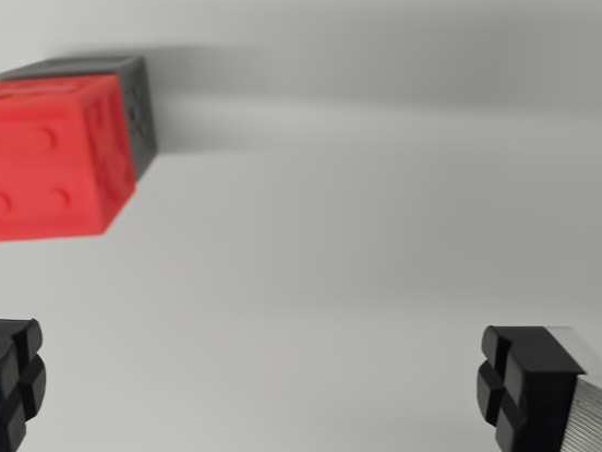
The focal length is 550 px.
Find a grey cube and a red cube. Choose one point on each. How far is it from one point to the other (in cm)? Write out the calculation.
Grey cube: pixel (129, 67), depth ≈ 26.9 cm
Red cube: pixel (37, 151), depth ≈ 20.4 cm
Gap across the image ≈ 4.9 cm
Depth gap = 26.9 - 20.4 = 6.5 cm
Straight-line distance = √(gap across the image² + depth gap²) = √(4.9² + 6.5²) = 8.1 cm
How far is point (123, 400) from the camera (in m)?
0.36
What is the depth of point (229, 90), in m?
0.30
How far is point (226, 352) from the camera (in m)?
0.35
